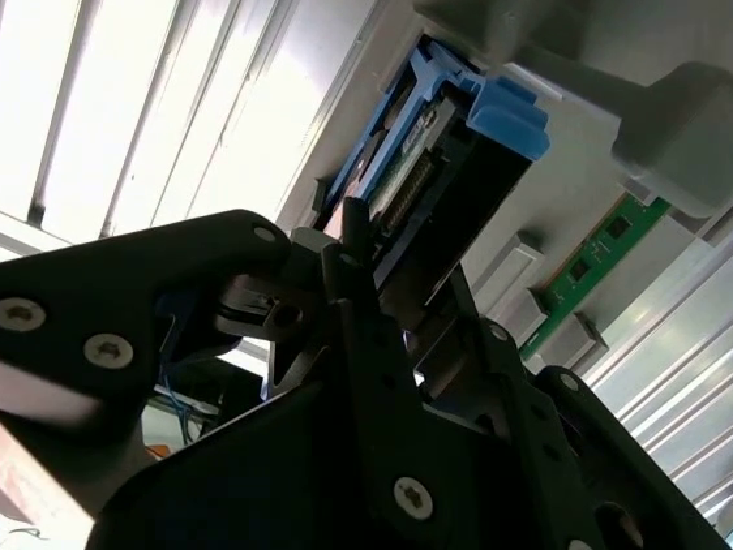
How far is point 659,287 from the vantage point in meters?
0.310

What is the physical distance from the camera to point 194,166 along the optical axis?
276 mm

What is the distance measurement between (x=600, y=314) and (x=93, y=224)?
11.98 inches

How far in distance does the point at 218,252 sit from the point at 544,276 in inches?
9.47

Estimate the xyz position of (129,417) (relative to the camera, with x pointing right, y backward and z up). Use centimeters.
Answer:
(-3.1, -6.6, -1.9)

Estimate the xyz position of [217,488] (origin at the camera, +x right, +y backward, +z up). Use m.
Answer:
(-0.019, -0.063, -0.026)

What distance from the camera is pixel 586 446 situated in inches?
4.36

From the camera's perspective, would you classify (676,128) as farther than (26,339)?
Yes

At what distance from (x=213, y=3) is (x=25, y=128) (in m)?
0.122

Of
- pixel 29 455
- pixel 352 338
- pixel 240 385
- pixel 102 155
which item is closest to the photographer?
pixel 29 455

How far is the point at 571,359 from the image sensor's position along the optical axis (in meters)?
0.302

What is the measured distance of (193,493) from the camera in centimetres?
6.1

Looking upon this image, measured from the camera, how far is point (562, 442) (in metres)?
0.091

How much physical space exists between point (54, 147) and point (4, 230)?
6.5 centimetres

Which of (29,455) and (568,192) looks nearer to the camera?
(29,455)

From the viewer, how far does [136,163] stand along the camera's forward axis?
0.275 metres

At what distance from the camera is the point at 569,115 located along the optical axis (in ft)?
0.837

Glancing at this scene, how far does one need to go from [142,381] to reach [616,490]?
92mm

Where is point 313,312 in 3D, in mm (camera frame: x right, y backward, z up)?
(-12, -115, -8)

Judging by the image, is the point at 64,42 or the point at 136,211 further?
the point at 136,211

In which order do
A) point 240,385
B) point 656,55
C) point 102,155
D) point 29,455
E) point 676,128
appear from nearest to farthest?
point 29,455
point 676,128
point 656,55
point 102,155
point 240,385

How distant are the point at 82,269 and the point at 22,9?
0.232 meters

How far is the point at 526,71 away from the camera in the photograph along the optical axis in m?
0.239
